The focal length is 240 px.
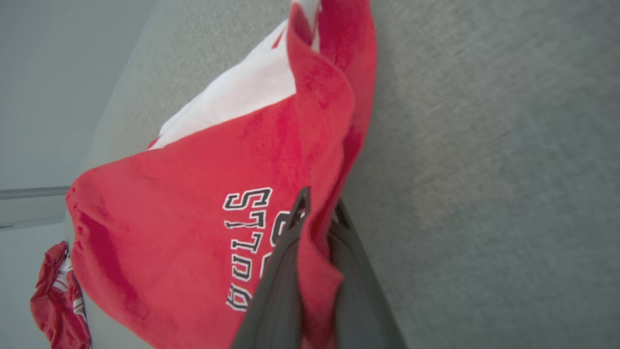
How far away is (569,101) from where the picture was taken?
7.0cm

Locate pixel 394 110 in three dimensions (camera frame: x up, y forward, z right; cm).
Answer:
(2.6, 9.9, 3.5)

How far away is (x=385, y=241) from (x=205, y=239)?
0.371ft

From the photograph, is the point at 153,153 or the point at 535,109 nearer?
the point at 535,109

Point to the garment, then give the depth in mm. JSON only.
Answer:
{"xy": [218, 160], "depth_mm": 141}

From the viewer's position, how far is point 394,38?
0.10 m

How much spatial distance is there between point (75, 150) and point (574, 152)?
1.12 meters

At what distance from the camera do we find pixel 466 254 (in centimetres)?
8.8

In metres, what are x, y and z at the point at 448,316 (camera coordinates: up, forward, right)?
(-0.056, 0.092, 0.054)

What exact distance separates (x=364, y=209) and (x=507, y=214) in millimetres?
51

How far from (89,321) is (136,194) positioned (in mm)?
416

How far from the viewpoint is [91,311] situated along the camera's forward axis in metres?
0.38

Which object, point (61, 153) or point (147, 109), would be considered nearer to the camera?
point (147, 109)

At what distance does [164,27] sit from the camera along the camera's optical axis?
0.21 m

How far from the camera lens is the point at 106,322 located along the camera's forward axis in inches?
12.82

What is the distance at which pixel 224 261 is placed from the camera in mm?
141

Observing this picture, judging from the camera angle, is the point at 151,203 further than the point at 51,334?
No

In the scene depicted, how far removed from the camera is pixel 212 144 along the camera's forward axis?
14.3cm
